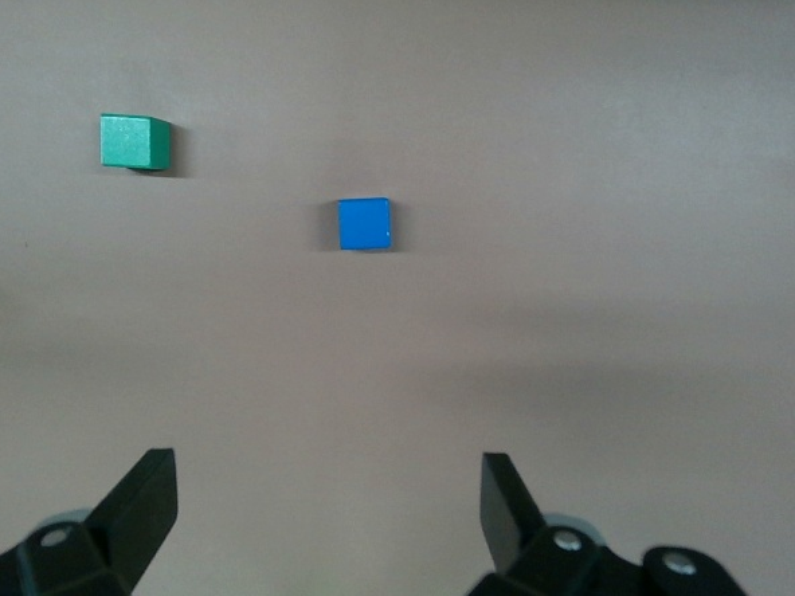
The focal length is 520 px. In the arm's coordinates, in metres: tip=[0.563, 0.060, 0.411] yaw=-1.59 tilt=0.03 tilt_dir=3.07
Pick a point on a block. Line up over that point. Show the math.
Block: at (133, 140)
Going straight down, the gripper lands at: (355, 275)
Offset right in the image ≈ -0.210 m
Offset up in the image ≈ 0.142 m
Image right, in the arm's axes = (cos(yaw), sin(yaw)) = (cos(-1.59), sin(-1.59)) = (-0.019, -1.000)
Image up, in the arm's axes = (-sin(yaw), cos(yaw)) = (1.000, -0.019)
Move = offset right × image right + offset up × image up = -0.210 × (-0.019, -1.000) + 0.142 × (1.000, -0.019) = (0.146, 0.207) m
Target = tip + move = (0.563, 0.060) + (0.146, 0.207) = (0.709, 0.267) m
Length of the move = √(0.146² + 0.207²) = 0.253 m
Already lined up (within 0.02 m)? 0.253 ≥ 0.02, so no
